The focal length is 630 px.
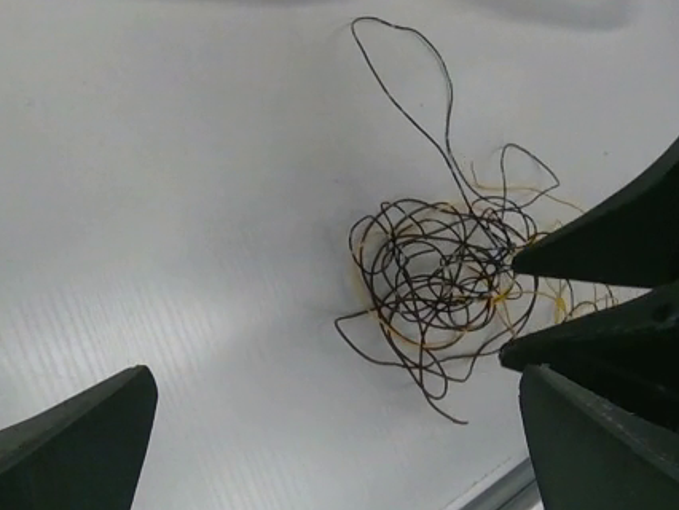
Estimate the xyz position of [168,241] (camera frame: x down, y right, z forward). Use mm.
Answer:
(-7, -91, 335)

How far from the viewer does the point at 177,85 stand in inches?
13.96

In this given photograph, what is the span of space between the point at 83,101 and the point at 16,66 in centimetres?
3.3

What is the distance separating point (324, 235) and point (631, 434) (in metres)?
0.301

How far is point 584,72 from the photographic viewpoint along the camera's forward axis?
0.567 m

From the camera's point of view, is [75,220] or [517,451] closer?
[75,220]

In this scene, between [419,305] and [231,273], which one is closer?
[231,273]

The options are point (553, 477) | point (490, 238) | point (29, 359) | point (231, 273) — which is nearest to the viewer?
point (553, 477)

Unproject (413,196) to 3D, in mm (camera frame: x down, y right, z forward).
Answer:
(-39, 51, 434)

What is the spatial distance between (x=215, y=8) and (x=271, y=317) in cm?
18.3

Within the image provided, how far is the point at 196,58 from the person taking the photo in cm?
36.4

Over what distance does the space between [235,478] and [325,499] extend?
0.060 meters

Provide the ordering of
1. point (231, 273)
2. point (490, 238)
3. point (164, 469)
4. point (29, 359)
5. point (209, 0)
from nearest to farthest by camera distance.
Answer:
point (29, 359) → point (164, 469) → point (231, 273) → point (209, 0) → point (490, 238)

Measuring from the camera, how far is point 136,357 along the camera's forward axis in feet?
1.034

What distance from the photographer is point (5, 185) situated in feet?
0.977

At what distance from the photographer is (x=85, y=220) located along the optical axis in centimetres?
31.4

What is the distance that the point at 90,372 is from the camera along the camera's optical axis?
0.301m

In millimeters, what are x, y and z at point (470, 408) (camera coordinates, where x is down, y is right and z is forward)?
(108, 92, 429)

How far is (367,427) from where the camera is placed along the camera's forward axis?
0.381m

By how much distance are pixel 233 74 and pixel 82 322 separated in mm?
168

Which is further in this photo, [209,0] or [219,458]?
[209,0]

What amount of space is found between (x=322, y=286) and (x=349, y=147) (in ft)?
0.310

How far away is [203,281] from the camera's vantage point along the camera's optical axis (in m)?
0.342
